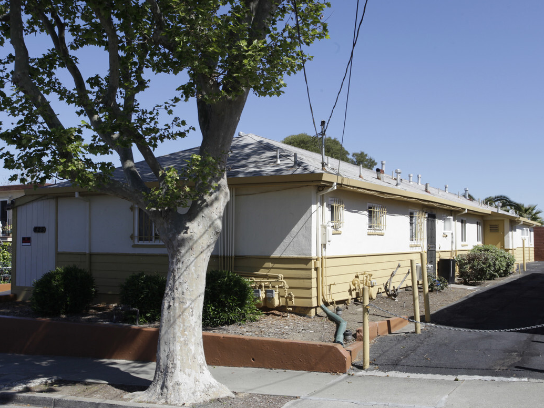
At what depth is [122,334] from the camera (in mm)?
9600

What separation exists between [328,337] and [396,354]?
1.16 metres

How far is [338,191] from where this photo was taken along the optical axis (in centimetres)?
1163

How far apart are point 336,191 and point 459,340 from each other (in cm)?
399

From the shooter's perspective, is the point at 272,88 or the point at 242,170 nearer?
the point at 272,88

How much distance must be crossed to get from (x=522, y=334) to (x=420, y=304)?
351 cm

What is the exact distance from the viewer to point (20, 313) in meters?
12.1

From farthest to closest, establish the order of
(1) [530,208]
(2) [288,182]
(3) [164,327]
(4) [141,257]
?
(1) [530,208]
(4) [141,257]
(2) [288,182]
(3) [164,327]

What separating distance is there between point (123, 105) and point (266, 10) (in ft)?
8.92

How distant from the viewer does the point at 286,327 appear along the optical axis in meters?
9.70

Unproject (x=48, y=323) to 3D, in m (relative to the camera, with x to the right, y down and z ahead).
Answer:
(-4.52, 2.42, 10.40)

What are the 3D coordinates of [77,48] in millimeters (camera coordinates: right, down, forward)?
(-3373, -2686, 8908)

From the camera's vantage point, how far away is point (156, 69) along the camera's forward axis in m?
8.23

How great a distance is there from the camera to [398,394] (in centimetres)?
663

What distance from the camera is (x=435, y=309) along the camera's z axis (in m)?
12.6

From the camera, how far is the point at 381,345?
9089 millimetres

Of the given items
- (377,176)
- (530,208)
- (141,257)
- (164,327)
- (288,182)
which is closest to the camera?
(164,327)

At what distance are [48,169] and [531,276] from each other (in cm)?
2128

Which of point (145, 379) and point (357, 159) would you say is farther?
point (357, 159)

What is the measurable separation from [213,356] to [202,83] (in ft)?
14.9

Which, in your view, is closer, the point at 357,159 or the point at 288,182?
the point at 288,182

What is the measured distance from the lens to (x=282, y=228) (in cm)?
1091

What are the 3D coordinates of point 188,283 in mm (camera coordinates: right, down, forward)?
(-1148, 1093, 7103)
